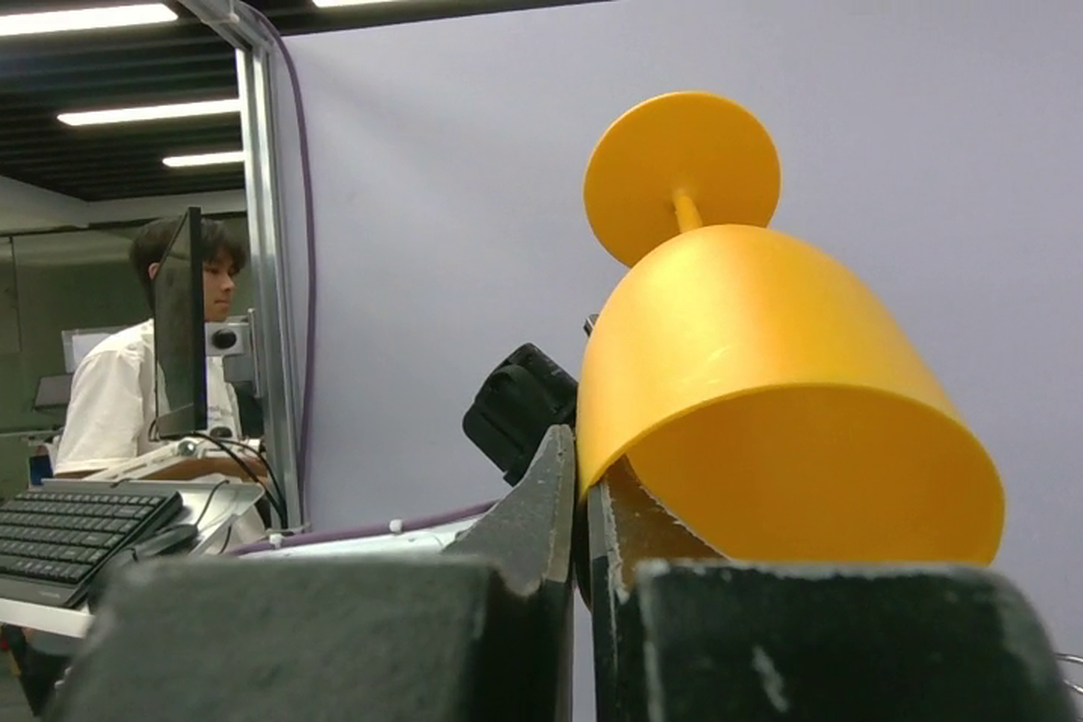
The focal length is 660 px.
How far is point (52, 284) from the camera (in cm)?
463.7
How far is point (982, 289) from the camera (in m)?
0.72
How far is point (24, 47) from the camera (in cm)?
311.0
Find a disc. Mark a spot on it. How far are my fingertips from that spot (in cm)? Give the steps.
Where the fingertips would meet: at (583, 438), depth ≈ 15.0 cm
Disc: at (689, 144), depth ≈ 22.9 cm
Forward = object depth - fingertip depth = 22.9 - 15.0 = 7.9 cm
Right of the fingertips ≈ 3.6 cm
Down from the fingertips ≈ -9.4 cm
Straight-line distance = sqrt(forward^2 + right^2 + down^2) = sqrt(7.9^2 + 3.6^2 + (-9.4)^2) = 12.8 cm
